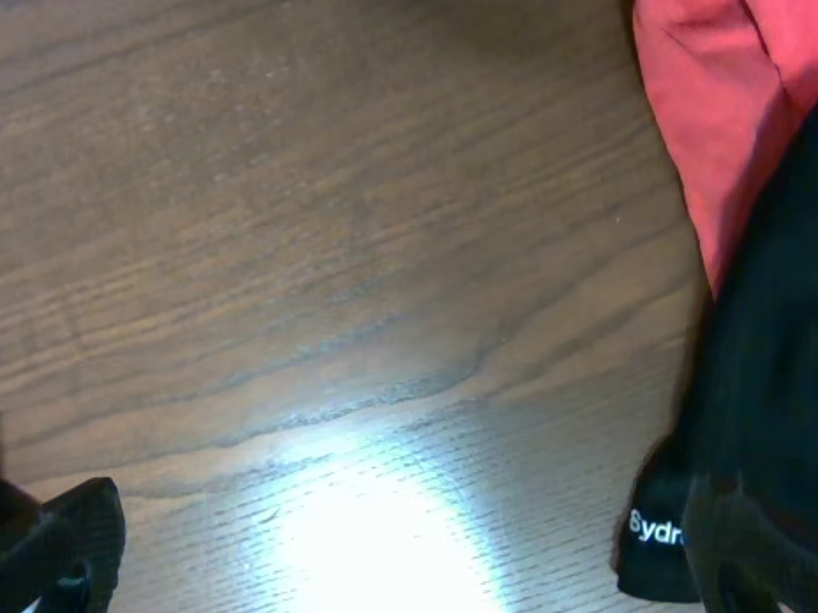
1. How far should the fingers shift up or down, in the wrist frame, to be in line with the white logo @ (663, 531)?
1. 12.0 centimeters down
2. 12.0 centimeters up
1
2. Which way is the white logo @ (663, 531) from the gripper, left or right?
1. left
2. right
2
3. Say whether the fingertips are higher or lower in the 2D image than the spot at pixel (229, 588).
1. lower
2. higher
2
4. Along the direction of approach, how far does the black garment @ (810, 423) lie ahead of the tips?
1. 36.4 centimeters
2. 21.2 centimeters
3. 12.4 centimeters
3
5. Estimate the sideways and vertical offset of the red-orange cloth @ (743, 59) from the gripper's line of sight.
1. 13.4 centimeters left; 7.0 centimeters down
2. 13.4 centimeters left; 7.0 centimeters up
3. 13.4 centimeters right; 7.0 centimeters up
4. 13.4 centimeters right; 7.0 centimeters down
3
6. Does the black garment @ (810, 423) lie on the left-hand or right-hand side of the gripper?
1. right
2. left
1
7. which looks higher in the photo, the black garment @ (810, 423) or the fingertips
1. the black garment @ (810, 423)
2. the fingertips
1
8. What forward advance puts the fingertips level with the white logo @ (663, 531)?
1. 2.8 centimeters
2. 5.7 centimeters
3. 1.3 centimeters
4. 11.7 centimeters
4
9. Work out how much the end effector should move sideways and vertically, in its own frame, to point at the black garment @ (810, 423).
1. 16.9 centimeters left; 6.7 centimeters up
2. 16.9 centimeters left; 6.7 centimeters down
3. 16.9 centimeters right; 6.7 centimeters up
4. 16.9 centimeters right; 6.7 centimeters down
4
